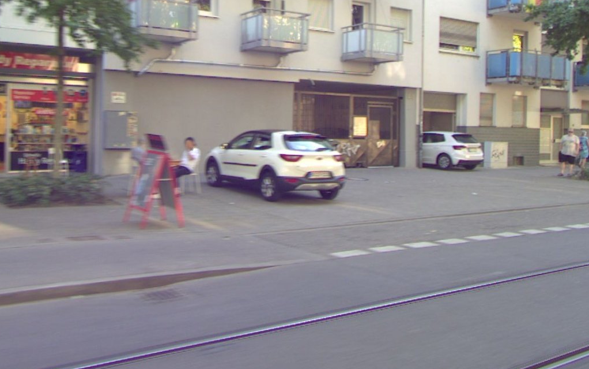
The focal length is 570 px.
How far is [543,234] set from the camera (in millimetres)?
9484

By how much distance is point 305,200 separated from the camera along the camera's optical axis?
12.0 m

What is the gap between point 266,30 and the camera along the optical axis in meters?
16.7

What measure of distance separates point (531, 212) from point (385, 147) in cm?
1067

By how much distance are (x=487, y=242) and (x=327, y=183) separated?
435cm

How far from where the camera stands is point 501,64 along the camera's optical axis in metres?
24.7

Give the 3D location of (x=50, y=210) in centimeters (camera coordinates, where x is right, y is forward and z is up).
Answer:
(-395, 880, -44)

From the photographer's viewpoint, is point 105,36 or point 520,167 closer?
point 105,36

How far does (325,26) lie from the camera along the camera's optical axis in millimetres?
19820

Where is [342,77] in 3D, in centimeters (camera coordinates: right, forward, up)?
(165, 2042, 364)

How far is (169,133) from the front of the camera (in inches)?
657

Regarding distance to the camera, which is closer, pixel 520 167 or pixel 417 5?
pixel 417 5

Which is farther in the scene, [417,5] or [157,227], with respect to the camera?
[417,5]

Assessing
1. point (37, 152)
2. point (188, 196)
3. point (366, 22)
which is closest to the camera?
point (188, 196)

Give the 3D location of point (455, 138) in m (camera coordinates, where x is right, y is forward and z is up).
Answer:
(5.96, 22.82, 1.71)

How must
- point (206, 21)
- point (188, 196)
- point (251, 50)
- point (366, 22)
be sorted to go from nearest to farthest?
point (188, 196) → point (206, 21) → point (251, 50) → point (366, 22)

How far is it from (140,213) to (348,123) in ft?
42.9

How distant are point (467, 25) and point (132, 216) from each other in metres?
19.9

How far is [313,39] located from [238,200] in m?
9.54

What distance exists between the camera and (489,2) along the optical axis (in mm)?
24943

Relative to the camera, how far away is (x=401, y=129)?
22.8 m

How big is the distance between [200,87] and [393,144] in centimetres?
876

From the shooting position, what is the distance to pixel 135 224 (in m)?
8.25
